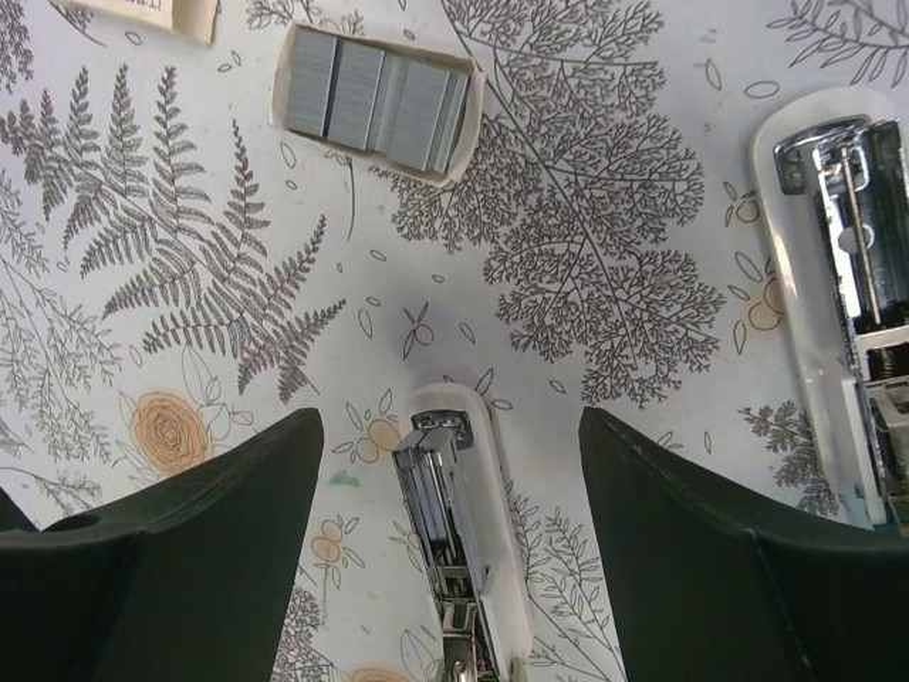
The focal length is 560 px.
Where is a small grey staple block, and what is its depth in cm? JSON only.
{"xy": [361, 60], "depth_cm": 15.3}
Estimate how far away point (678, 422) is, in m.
0.167
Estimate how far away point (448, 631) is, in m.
0.175
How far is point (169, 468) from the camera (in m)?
0.236
